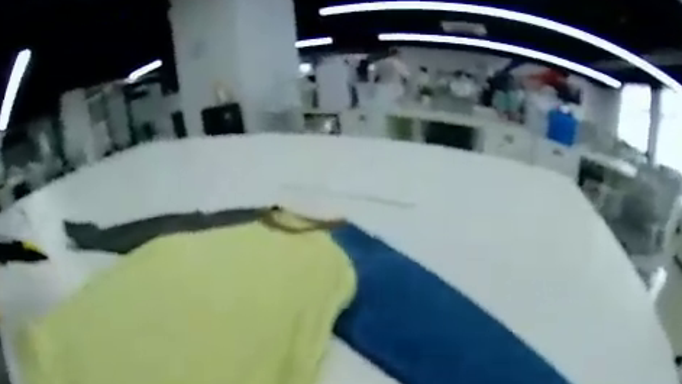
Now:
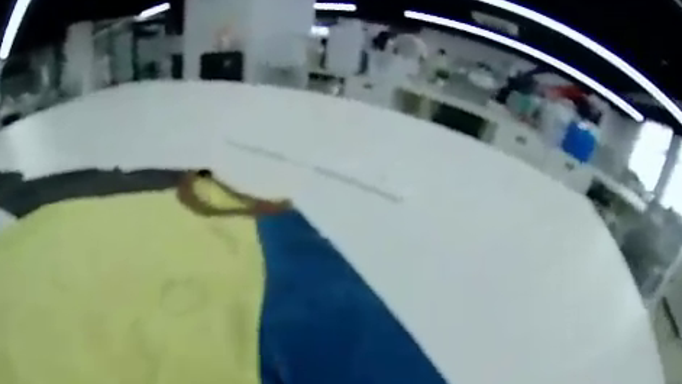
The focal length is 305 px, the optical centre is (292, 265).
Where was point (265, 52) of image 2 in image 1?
[260, 100]
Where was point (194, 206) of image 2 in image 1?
[280, 229]
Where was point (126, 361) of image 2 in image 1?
[280, 316]
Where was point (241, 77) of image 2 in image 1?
[243, 128]
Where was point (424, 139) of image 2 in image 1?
[428, 159]
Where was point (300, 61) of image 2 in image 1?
[294, 104]
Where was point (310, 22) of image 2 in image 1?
[296, 62]
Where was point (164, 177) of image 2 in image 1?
[242, 214]
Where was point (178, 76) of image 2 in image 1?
[182, 133]
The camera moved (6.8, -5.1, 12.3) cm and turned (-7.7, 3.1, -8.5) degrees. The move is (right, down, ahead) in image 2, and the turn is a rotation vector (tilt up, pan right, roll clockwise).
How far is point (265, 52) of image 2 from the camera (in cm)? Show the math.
Match in image 1: (260, 100)
Lens distortion: too large to triangulate
Estimated depth ≈ 233.6 cm
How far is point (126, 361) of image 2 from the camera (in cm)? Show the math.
Match in image 1: (280, 316)
Lens distortion: too large to triangulate
Estimated depth ≈ 15.5 cm
